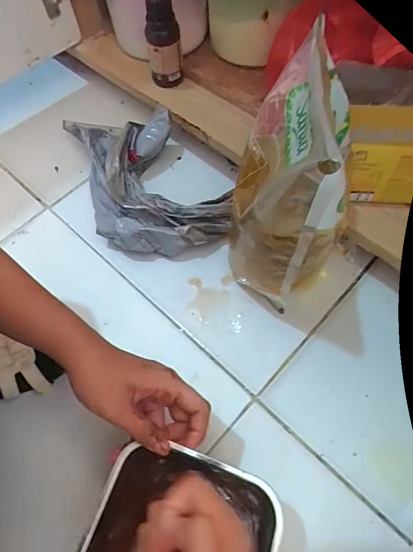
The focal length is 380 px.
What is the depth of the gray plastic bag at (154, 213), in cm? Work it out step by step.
Endpoints: (62, 122), (228, 232)
Real size ≈ 28.7 cm
Size in pixels = √((228 - 62)² + (232 - 122)²) = 199 px
Distance from the camera = focal length · real size / size in pixels = 380 · 28.7 / 199 = 54.8 cm
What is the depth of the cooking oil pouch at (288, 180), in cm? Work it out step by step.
Endpoints: (323, 15), (254, 291)
Real size ≈ 29.1 cm
Size in pixels = √((323 - 254)² + (291 - 15)²) = 284 px
Distance from the camera = focal length · real size / size in pixels = 380 · 29.1 / 284 = 38.9 cm
